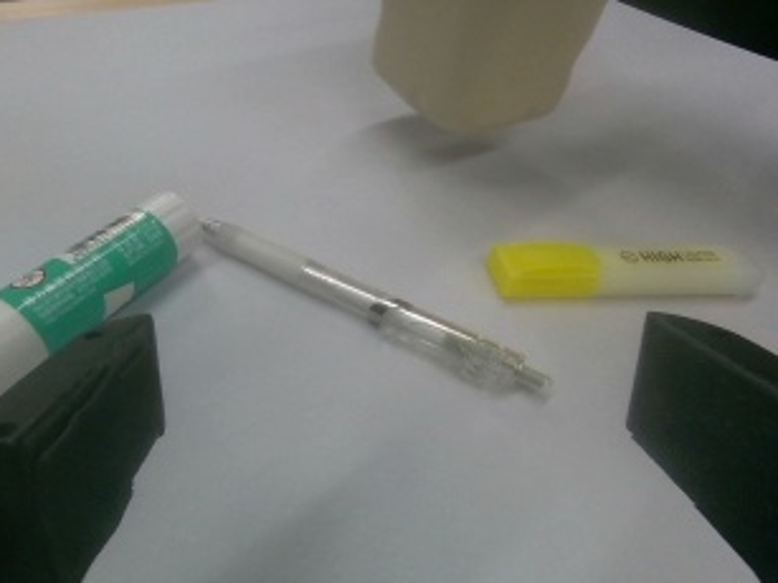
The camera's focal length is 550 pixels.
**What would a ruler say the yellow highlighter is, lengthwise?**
11.8 centimeters.

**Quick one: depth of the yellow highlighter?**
22.1 centimeters.

